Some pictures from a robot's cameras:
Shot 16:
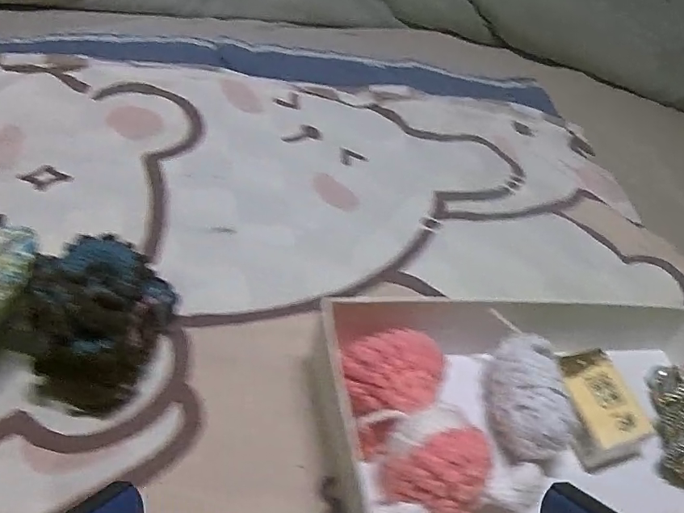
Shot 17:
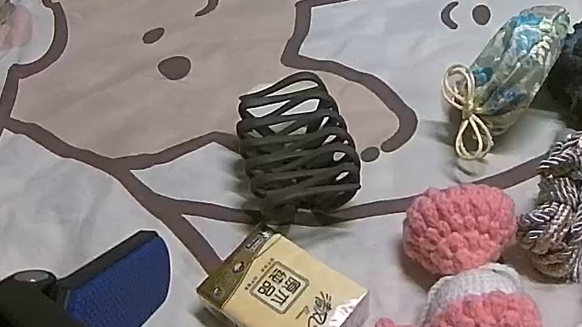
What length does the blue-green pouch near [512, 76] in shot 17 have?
I'd put the blue-green pouch near [512, 76] in shot 17 at 9.8 cm.
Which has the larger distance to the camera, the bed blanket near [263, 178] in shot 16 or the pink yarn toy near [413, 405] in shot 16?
Farther: the bed blanket
